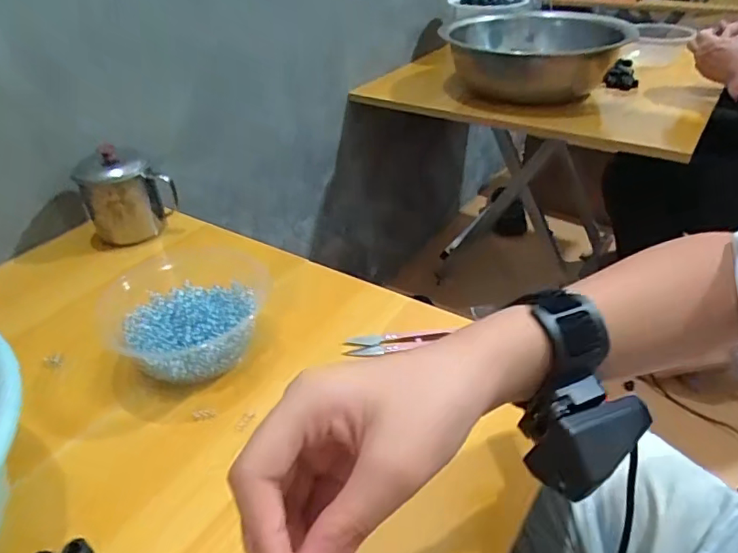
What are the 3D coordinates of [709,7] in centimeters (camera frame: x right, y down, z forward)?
(108.0, -85.2, 168.4)

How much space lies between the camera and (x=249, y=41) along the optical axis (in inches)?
46.40

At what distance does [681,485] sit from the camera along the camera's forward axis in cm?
40.1

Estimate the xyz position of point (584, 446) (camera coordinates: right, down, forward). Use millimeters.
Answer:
(94, 75, 233)

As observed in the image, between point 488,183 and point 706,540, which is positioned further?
point 488,183

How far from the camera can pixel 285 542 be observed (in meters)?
0.18

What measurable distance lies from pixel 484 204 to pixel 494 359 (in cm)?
143.7

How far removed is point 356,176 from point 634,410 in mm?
996

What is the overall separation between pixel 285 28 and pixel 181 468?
3.151 ft

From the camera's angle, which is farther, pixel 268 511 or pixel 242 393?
pixel 242 393

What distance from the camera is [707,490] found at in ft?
1.30

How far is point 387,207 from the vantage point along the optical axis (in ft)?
4.39

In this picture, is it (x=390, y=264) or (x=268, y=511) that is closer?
(x=268, y=511)

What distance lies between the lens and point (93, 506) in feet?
1.15

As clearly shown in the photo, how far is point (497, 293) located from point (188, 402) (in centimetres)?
104.5

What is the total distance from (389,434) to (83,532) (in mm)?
255

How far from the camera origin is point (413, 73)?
1066 millimetres

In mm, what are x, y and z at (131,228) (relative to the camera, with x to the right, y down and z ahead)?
(-274, -55, 614)

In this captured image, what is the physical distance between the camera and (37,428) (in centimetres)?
40.6

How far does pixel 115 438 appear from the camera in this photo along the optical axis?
1.291ft

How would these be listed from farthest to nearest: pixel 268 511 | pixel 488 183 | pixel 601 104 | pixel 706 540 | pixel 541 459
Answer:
pixel 488 183 > pixel 601 104 > pixel 706 540 > pixel 541 459 > pixel 268 511

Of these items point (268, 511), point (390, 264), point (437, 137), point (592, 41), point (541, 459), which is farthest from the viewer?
point (437, 137)

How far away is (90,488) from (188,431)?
7.1 cm
